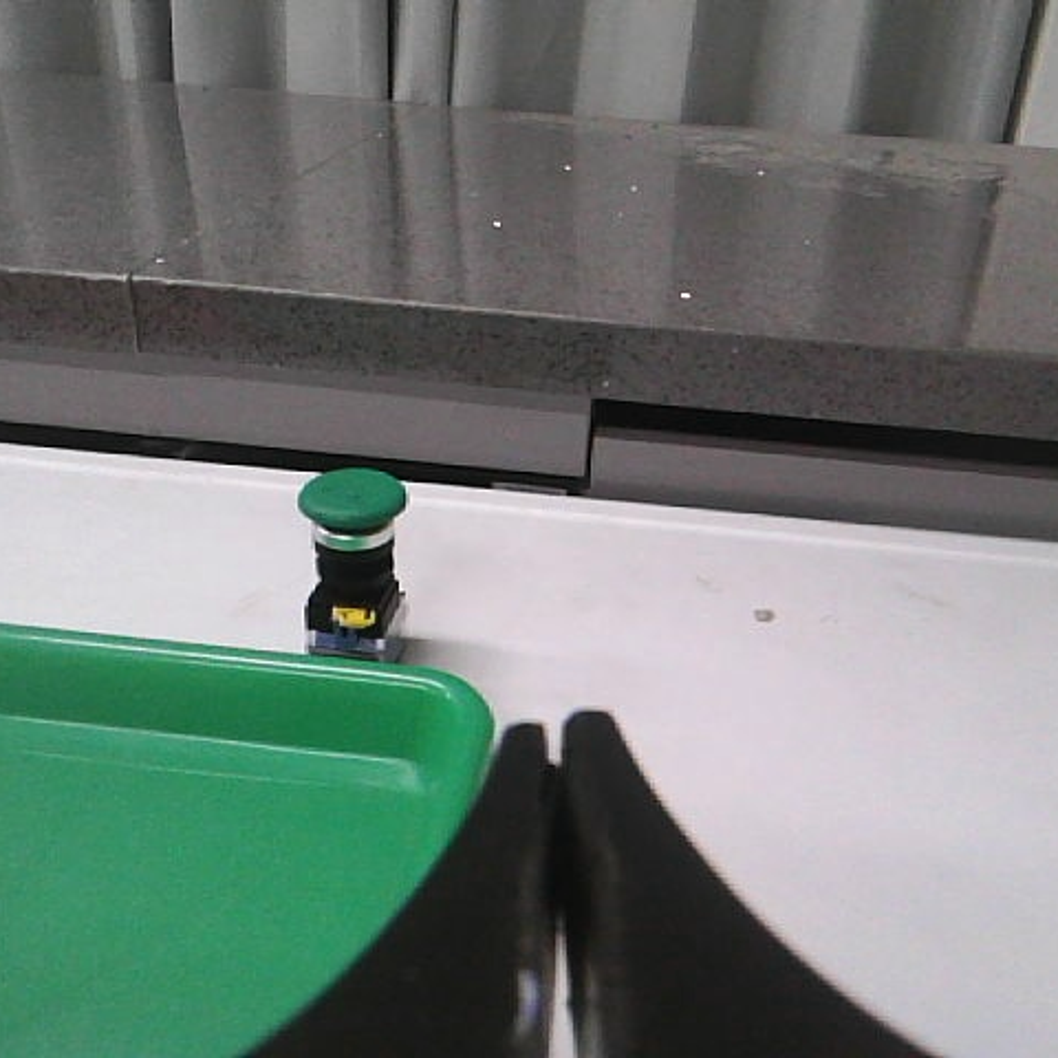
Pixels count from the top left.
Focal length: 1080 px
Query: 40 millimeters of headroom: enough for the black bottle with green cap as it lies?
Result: No
